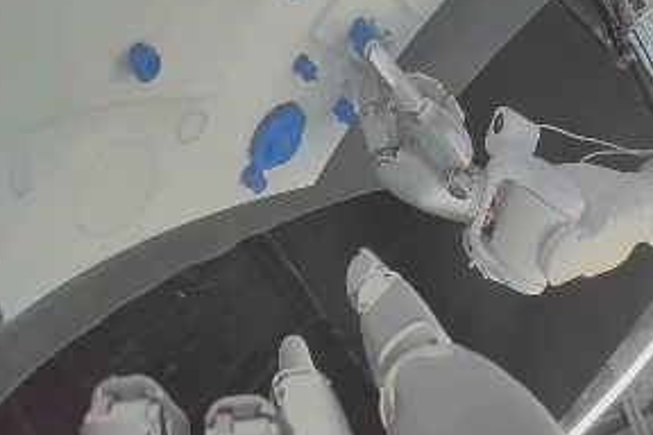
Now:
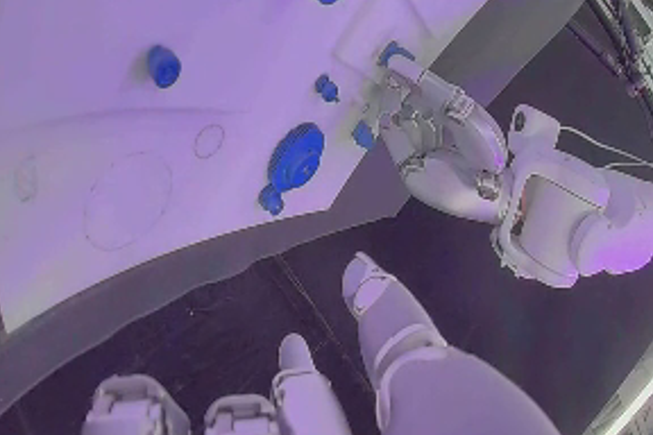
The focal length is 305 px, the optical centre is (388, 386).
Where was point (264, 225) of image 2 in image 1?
[248, 203]
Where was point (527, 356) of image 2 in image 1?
[516, 328]
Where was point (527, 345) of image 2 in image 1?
[516, 316]
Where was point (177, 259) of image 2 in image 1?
[165, 241]
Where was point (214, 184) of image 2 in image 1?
[198, 167]
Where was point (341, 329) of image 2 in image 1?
[334, 309]
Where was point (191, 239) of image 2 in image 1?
[177, 220]
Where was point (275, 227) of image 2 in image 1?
[259, 205]
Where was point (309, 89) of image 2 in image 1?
[288, 70]
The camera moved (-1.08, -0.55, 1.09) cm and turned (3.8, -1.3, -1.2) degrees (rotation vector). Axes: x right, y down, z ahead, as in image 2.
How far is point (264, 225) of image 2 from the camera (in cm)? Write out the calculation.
Same point in image 1: (248, 203)
Lens distortion: too large to triangulate
Estimated depth ≈ 32.4 cm
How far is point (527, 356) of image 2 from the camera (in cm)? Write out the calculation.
Same point in image 1: (516, 328)
Lens distortion: too large to triangulate
Estimated depth ≈ 107.3 cm
